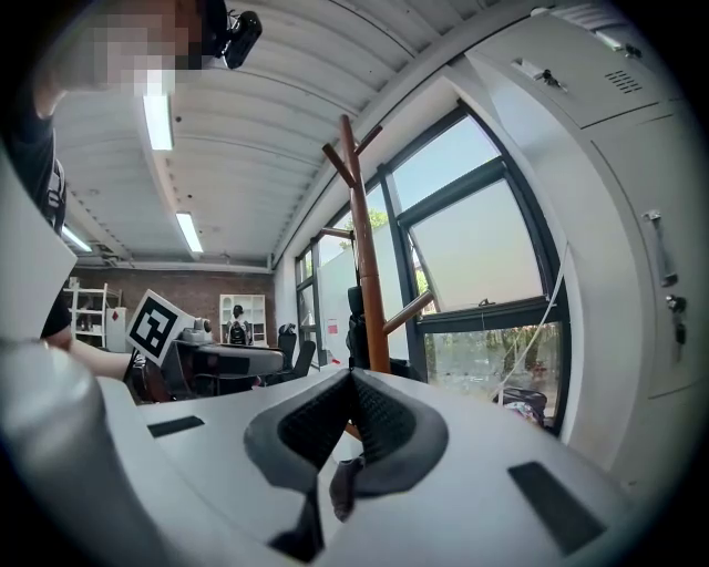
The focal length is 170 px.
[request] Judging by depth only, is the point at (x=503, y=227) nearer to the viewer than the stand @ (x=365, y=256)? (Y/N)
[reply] N
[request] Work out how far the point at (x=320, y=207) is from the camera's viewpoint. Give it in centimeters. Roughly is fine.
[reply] 198 centimeters
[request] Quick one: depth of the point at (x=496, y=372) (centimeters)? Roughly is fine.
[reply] 76 centimeters
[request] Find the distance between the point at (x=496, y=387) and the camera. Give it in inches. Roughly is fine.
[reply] 29 inches
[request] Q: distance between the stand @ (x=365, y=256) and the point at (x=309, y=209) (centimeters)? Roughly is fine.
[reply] 220 centimeters
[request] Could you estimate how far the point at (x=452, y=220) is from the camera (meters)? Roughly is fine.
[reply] 1.03 meters
